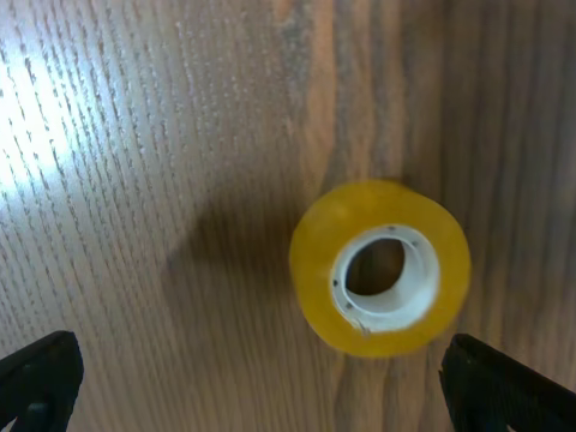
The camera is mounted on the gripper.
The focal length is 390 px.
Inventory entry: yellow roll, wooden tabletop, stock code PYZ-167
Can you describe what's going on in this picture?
A wrist or gripper camera looks down at a brown wood-grain surface with a small yellow ring-shaped roll resting on it. Two dark gripper fingertips show at the lower corners, and bright light reflects off the surface at the upper left.
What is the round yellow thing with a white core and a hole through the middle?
It looks like a small roll of yellow tape.
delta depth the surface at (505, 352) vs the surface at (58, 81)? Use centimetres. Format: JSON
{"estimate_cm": 5.2}
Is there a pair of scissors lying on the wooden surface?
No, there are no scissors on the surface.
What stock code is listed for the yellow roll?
The stock code listed is PYZ-167.
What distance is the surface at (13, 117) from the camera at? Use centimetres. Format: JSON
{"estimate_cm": 10.7}
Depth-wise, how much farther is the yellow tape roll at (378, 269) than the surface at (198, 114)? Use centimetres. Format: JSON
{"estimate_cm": 2.4}
